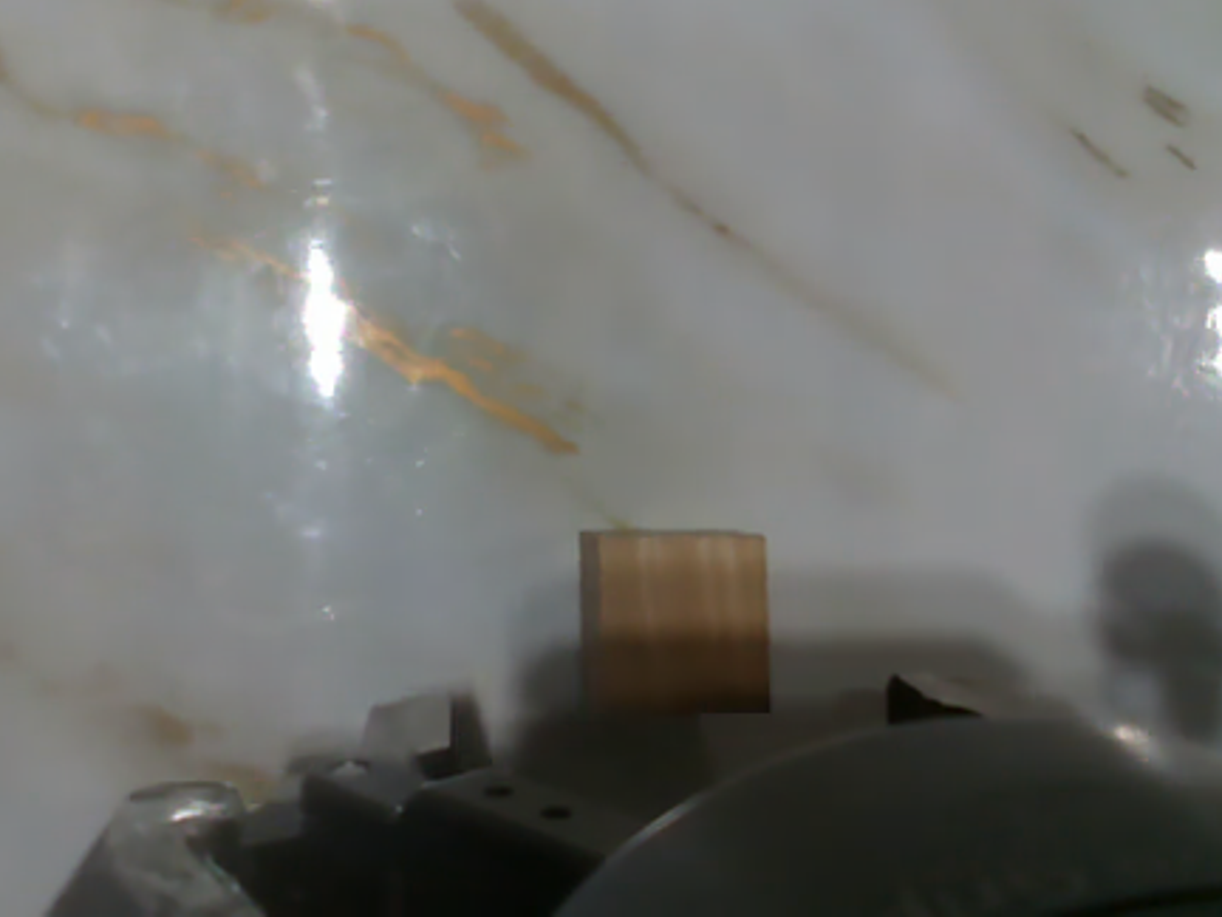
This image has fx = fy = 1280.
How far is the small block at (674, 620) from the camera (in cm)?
21.9
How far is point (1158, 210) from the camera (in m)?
0.259
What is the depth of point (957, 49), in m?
0.260
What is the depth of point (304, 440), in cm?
25.2
